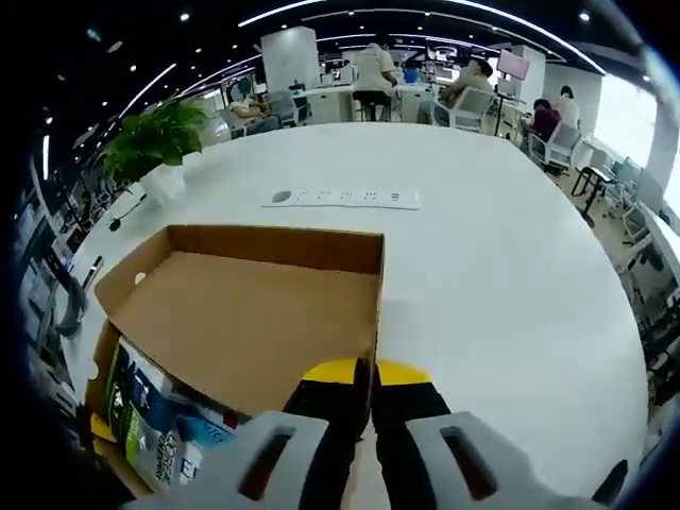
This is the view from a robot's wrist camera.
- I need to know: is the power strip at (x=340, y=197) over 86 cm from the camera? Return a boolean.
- False
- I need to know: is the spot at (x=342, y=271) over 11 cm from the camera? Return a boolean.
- True
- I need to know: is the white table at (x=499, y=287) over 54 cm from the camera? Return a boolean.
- False
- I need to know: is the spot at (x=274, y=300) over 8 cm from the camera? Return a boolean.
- True
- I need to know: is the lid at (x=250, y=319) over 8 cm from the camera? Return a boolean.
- True
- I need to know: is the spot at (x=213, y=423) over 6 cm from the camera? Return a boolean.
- True
